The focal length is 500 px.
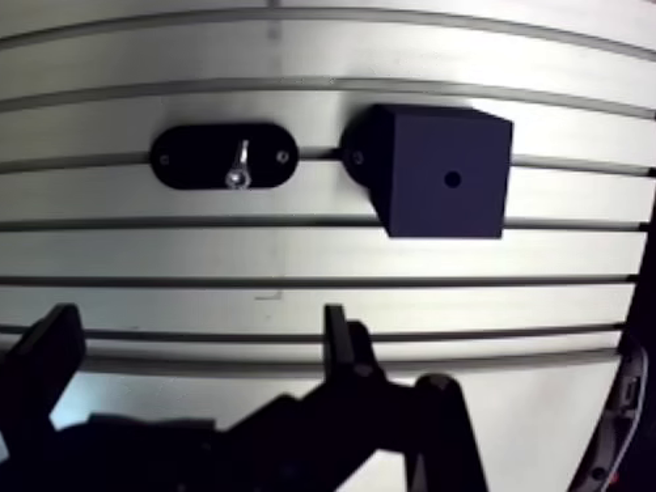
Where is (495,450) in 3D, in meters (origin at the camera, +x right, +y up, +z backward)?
(0.170, -0.202, -0.452)

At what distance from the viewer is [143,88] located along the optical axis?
332 mm

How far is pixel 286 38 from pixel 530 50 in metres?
0.180

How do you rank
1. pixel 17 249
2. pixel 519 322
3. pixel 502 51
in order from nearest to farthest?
pixel 502 51, pixel 17 249, pixel 519 322

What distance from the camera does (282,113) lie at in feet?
1.119

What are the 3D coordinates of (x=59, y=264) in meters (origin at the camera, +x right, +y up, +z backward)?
(-0.219, -0.015, -0.369)

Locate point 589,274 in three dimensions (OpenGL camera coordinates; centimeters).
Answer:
(23.2, -2.3, -40.0)

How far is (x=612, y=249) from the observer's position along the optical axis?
39.3 cm

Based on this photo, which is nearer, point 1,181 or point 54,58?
point 54,58

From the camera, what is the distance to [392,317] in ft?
1.322

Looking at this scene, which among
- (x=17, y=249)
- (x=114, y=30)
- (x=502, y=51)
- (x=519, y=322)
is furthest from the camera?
(x=519, y=322)

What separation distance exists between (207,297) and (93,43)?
21.5 centimetres

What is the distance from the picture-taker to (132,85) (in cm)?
32.6

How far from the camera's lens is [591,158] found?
0.363 metres

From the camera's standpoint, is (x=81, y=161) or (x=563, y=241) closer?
(x=81, y=161)

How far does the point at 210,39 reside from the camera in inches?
12.51

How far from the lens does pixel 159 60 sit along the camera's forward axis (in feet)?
1.049

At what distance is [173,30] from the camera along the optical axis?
313 millimetres

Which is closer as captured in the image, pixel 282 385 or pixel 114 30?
pixel 114 30

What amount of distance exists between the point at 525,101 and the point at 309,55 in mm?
164

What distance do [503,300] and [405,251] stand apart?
3.93 inches

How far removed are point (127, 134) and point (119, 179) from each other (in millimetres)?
36

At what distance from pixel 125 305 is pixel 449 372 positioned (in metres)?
0.279
